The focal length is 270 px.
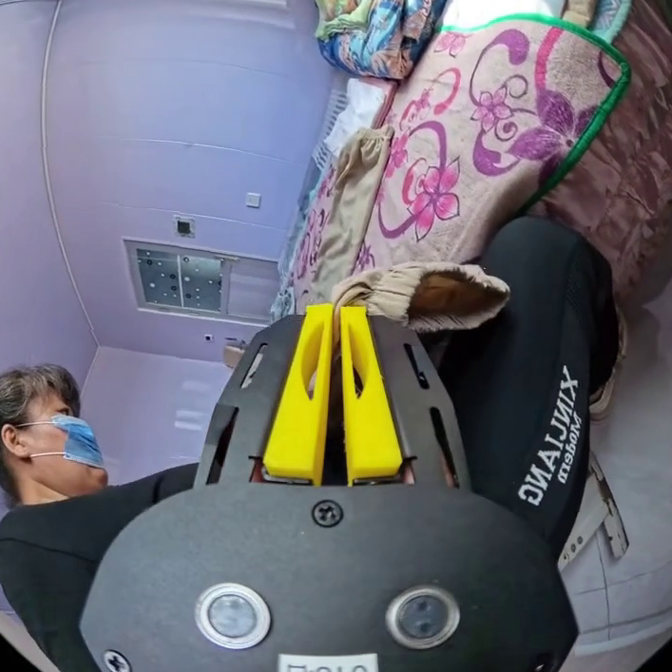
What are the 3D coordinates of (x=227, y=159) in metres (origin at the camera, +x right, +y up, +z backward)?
(-0.746, 1.181, -1.479)

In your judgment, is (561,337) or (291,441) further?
(561,337)

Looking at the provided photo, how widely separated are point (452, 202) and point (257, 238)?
195.6 cm

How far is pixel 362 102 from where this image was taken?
2.104 ft

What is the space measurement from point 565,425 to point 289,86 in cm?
192.4

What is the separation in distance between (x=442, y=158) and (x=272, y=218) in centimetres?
178.9

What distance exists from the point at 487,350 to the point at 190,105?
200.3 cm

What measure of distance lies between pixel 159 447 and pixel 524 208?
3.318m

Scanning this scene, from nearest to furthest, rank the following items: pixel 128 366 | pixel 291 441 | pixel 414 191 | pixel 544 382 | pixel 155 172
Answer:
pixel 291 441
pixel 544 382
pixel 414 191
pixel 155 172
pixel 128 366

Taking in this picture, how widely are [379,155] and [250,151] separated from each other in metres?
1.359

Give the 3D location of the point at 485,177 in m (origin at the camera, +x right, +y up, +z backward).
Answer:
(0.197, 0.203, -0.279)

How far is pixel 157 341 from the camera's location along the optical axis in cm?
282.2

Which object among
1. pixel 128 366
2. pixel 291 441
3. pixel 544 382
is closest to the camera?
pixel 291 441

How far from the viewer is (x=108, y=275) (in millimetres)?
2015

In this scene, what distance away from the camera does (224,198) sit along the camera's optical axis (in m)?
1.703

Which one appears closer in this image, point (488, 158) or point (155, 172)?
point (488, 158)

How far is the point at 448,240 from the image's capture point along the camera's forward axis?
35.6 cm

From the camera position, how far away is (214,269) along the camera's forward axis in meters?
2.203

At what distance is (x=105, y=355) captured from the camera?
8.787 ft

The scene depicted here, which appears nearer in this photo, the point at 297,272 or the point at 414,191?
the point at 414,191

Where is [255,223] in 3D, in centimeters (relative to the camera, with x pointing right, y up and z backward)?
(-63.5, 86.3, -191.1)

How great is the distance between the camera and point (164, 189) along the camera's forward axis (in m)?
1.545

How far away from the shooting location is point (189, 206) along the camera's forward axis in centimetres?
169.8
